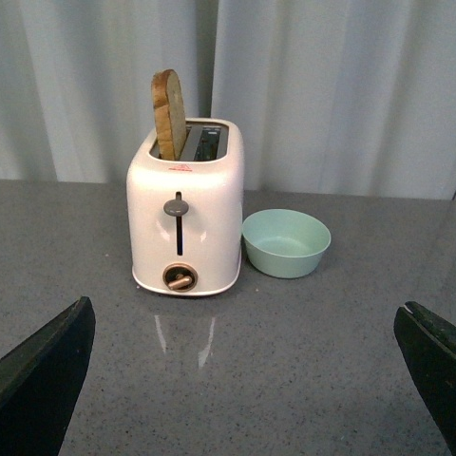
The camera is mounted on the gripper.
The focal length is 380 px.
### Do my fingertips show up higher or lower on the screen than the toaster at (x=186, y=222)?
lower

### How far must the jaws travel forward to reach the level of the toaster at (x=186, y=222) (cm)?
26.5 centimeters

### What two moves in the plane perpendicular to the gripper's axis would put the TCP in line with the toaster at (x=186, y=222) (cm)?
3.0 centimeters left, 11.6 centimeters down

